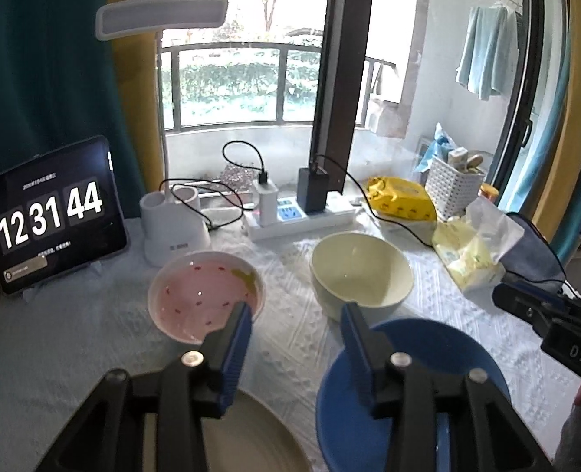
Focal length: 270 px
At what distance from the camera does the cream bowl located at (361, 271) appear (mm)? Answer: 339
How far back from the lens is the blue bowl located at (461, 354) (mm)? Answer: 185
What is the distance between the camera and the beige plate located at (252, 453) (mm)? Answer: 167
